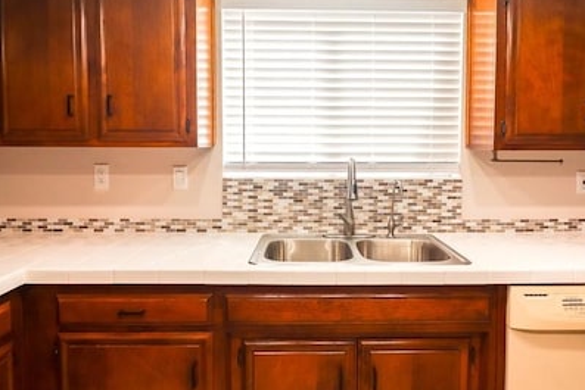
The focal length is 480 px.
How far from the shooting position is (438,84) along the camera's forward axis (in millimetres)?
2405

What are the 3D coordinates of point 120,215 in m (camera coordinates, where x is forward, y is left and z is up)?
(2.44, 0.85, -0.10)

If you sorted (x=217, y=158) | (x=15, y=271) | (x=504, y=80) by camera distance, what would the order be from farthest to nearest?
(x=217, y=158)
(x=504, y=80)
(x=15, y=271)

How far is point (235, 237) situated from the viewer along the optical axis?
7.63 ft

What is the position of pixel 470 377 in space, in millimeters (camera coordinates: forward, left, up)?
(1812, -679, -691)

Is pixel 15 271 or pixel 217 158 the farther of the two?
pixel 217 158

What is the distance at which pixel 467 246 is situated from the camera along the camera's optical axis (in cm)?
212

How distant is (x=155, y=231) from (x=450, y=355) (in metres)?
1.49

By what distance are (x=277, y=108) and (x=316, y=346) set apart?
1201mm

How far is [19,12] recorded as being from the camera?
2060 millimetres

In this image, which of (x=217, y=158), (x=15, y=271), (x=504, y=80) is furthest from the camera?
(x=217, y=158)

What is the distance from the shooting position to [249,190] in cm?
242

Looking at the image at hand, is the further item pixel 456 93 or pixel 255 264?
pixel 456 93

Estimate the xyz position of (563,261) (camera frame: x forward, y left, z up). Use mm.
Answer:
(1834, -1064, -258)

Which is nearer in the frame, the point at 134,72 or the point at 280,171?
the point at 134,72

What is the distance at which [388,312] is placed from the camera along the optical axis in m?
1.78

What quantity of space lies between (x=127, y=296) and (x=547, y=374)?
1.59 meters

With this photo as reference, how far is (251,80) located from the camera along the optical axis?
2.42 metres

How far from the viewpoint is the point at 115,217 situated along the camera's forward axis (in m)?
2.44

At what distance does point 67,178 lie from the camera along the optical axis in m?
2.44

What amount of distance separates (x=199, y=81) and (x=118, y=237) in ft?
2.80

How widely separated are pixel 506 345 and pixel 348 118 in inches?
50.0

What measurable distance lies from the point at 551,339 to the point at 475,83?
121 centimetres
